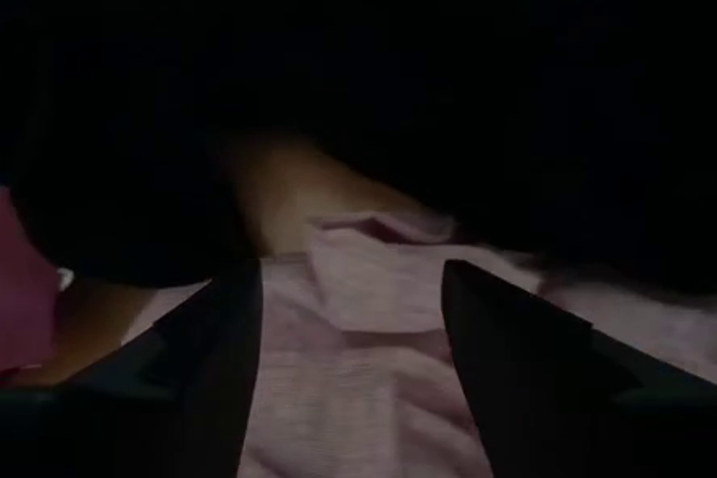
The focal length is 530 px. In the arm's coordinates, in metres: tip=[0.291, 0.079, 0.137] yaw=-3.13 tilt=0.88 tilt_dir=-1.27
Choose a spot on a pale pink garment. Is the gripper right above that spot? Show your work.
Pale pink garment: pixel (359, 412)
Where the gripper would land: (411, 347)
Gap right in the picture ≈ -0.020 m
Gap up in the picture ≈ -0.020 m
Picture right, in the arm's axes = (cos(yaw), sin(yaw)) = (cos(-3.13), sin(-3.13)) = (-1.000, -0.012)
Picture up, in the arm's axes = (-sin(yaw), cos(yaw)) = (0.012, -1.000)
Move = gap right × picture right + gap up × picture up = -0.020 × (-1.000, -0.012) + (-0.020) × (0.012, -1.000) = (0.020, 0.020) m
Goal = tip + move = (0.291, 0.079) + (0.020, 0.020) = (0.311, 0.099) m
Length of the move = √(0.020² + 0.020²) = 0.028 m
Lined up (within 0.02 m)? 0.028 ≥ 0.02, so no
